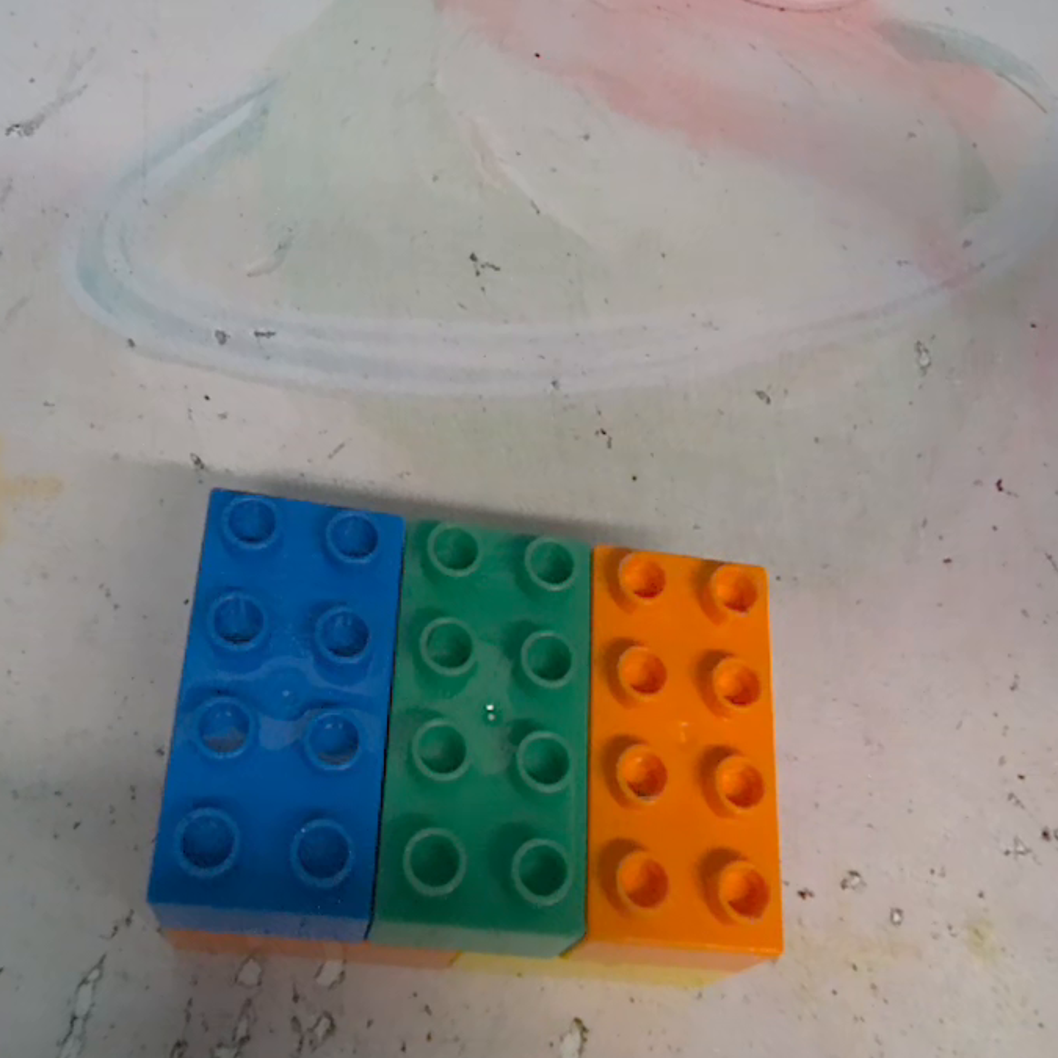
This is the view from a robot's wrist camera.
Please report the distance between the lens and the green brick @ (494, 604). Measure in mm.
176mm.

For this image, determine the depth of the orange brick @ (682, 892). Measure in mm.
164mm.

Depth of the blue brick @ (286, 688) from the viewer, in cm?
16.4cm.

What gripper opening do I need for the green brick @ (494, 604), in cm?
3.1cm.

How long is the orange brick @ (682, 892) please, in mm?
65mm.

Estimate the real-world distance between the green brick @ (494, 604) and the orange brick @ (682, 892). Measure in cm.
5.3cm.

